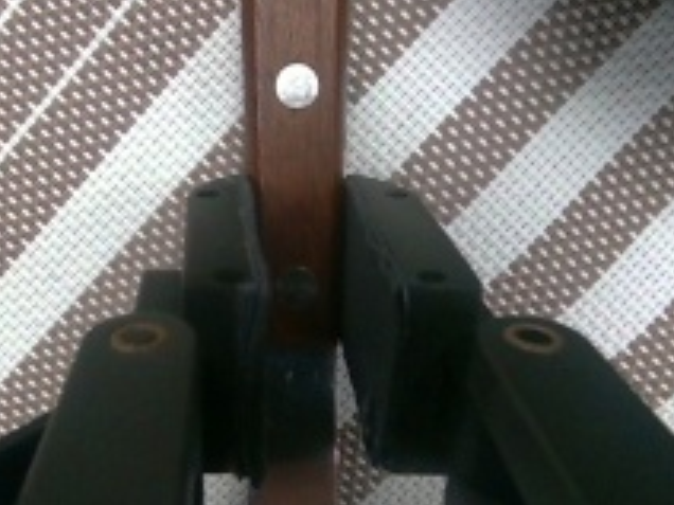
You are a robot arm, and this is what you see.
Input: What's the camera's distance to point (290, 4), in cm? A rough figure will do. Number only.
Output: 9
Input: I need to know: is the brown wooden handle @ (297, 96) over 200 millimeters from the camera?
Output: No
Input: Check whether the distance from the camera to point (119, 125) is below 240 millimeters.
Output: Yes
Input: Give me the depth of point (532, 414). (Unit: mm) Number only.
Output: 67
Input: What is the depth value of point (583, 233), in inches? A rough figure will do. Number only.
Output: 4
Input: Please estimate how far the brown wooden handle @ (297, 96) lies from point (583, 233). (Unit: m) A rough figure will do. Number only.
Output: 0.05
